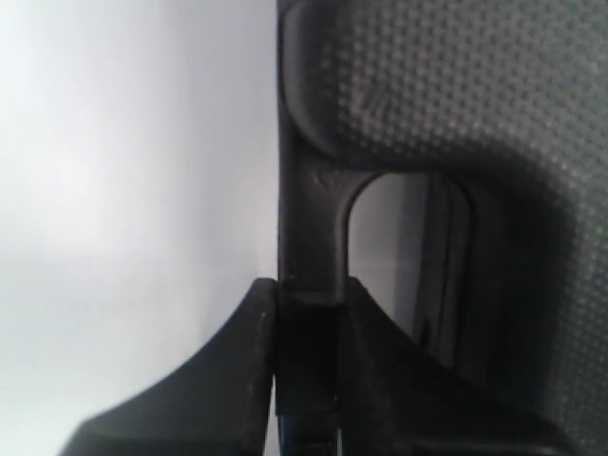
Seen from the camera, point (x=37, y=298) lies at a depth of 0.150 m.
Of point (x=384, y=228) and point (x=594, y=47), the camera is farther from point (x=384, y=228).
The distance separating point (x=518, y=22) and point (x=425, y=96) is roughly 0.017 m.
